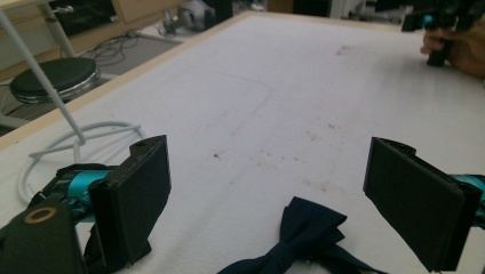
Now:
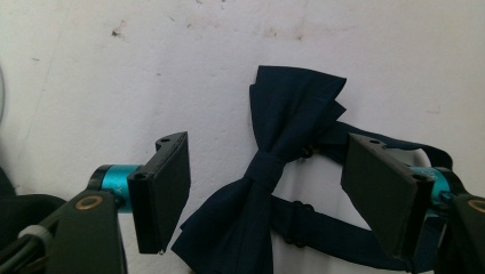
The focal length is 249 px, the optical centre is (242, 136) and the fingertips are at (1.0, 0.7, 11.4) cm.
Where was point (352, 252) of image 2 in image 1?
out of view
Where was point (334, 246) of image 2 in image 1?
out of view
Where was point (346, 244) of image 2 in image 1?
out of view
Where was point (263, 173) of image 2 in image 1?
[279, 254]
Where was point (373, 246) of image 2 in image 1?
out of view
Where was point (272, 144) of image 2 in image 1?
[290, 239]
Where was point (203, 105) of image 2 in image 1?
[251, 208]
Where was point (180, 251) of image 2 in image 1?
out of view
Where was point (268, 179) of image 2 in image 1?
[281, 260]
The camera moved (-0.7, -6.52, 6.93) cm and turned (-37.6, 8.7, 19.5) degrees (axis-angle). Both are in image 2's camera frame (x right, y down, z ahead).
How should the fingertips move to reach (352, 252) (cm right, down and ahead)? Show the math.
In image 1: out of view, so can't triangulate
Estimated depth ≈ 12.3 cm
Right of the camera = (x − centre x) × depth / focal length = (352 − 242) × 12.3 / 249 = 5.4 cm
Down from the camera = (y − centre y) × depth / focal length = (252 − 136) × 12.3 / 249 = 5.7 cm
Offset = (right, down, depth) − fingertips = (5.4, 5.7, 12.3) − (1.0, 0.7, 11.4) = (4.4, 5.0, 0.9) cm
Between the fingers? no
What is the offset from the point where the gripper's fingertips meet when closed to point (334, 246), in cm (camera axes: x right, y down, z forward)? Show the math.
In image 1: out of view, so can't triangulate
Estimated depth ≈ 12.4 cm
Right of the camera = (x − centre x) × depth / focal length = (334 − 242) × 12.4 / 249 = 4.6 cm
Down from the camera = (y − centre y) × depth / focal length = (246 − 136) × 12.4 / 249 = 5.5 cm
Offset = (right, down, depth) − fingertips = (4.6, 5.5, 12.4) − (1.0, 0.7, 11.4) = (3.6, 4.8, 1.0) cm
Between the fingers? no
